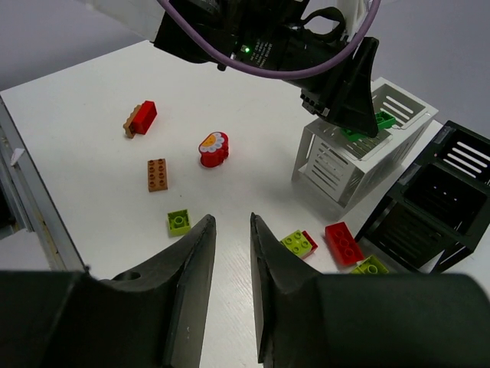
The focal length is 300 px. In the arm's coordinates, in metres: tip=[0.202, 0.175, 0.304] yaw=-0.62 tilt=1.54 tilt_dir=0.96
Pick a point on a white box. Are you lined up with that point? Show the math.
White box: pixel (342, 169)
Going straight down, the gripper lands at: (235, 341)
Error right in the picture ≈ 0.145 m
Error up in the picture ≈ 0.202 m
Picture right, in the arm's axes = (cos(yaw), sin(yaw)) = (cos(-0.62), sin(-0.62)) = (0.814, -0.581)
Picture up, in the arm's axes = (-sin(yaw), cos(yaw)) = (0.581, 0.814)
Move = error right × picture right + error up × picture up = 0.145 × (0.814, -0.581) + 0.202 × (0.581, 0.814) = (0.235, 0.080) m
New position = tip + move = (0.202, 0.175) + (0.235, 0.080) = (0.437, 0.255) m
Distance to move = √(0.235² + 0.080²) = 0.248 m
Lined up (within 0.02 m)? 0.248 ≥ 0.02, so no
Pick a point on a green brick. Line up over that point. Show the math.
Green brick: pixel (179, 221)
Going straight down, the gripper lands at: (235, 341)
Error right in the picture ≈ -0.092 m
Error up in the picture ≈ 0.165 m
Picture right, in the arm's axes = (cos(yaw), sin(yaw)) = (cos(-0.62), sin(-0.62)) = (0.814, -0.581)
Picture up, in the arm's axes = (-sin(yaw), cos(yaw)) = (0.581, 0.814)
Move = error right × picture right + error up × picture up = -0.092 × (0.814, -0.581) + 0.165 × (0.581, 0.814) = (0.021, 0.188) m
New position = tip + move = (0.202, 0.175) + (0.021, 0.188) = (0.223, 0.363) m
Distance to move = √(0.021² + 0.188²) = 0.189 m
Lined up to begin with (within 0.02 m)? 0.189 ≥ 0.02, so no
